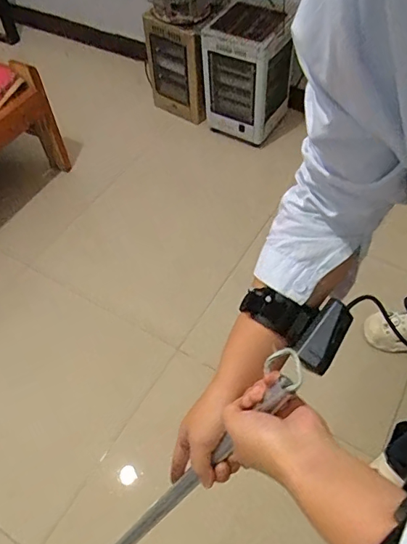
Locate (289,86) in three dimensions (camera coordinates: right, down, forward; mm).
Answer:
(300, -650, 1603)

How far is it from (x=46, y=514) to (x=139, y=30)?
200.5cm

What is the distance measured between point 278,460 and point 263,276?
0.177m

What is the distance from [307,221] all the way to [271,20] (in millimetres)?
1247

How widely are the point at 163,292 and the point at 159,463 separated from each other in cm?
68.3

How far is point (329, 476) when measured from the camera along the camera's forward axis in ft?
1.066

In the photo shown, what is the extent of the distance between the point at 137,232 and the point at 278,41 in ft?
2.603

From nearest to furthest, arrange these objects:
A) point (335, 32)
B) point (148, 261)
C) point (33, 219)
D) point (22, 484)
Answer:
point (335, 32)
point (22, 484)
point (33, 219)
point (148, 261)

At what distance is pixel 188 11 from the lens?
1.459 metres

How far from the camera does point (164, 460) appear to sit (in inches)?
45.29

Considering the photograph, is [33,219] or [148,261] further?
[148,261]

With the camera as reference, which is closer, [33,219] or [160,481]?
[160,481]

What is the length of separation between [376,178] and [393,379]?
3.130ft

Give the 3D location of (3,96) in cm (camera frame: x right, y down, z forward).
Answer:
(-57.7, -50.7, 133.1)

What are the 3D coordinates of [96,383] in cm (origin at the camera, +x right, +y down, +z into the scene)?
(-29.6, 30.8, 127.7)

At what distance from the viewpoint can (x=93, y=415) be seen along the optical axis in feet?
3.967

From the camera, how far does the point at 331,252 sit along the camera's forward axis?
430 mm

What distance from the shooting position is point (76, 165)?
5.489 ft

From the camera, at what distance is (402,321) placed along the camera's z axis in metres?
1.190

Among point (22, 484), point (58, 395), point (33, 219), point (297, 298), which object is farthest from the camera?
point (33, 219)

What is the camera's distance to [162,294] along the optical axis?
169.9cm

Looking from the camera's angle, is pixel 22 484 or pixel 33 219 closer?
pixel 22 484

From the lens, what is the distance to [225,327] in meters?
1.298
